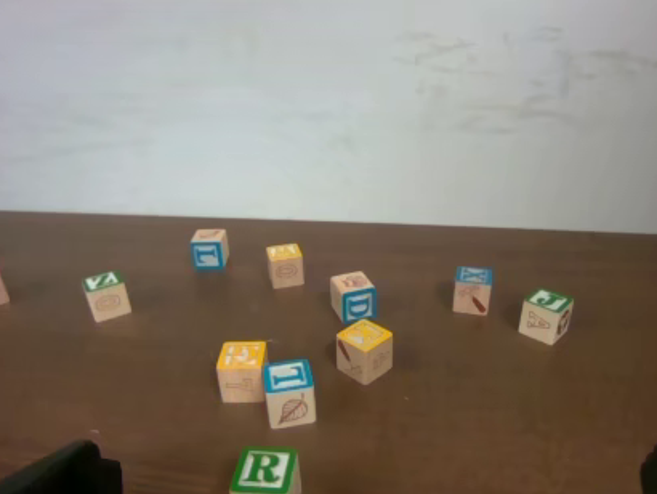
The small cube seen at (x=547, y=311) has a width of 35 mm.
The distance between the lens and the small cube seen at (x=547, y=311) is 406 mm.
